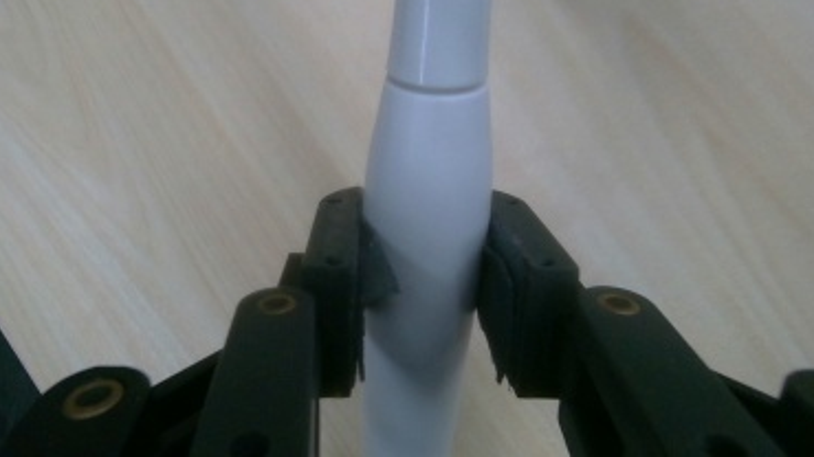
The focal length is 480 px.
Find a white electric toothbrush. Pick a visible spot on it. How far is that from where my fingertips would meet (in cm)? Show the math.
Where the fingertips would meet: at (410, 220), depth ~ 11.2 cm
White electric toothbrush: at (427, 185), depth ~ 7.9 cm
Forward = object depth - fingertip depth = 7.9 - 11.2 = -3.3 cm
Right of the fingertips ~ 0.0 cm
Down from the fingertips ~ -0.8 cm
Total distance = sqrt(forward**2 + right**2 + down**2) = sqrt((-3.3)**2 + 0.0**2 + (-0.8)**2) = 3.4 cm
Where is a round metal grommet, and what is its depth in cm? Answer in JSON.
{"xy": [97, 396], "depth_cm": 5.8}
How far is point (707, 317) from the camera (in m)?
0.175
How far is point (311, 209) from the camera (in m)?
0.179
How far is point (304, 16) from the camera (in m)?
0.184
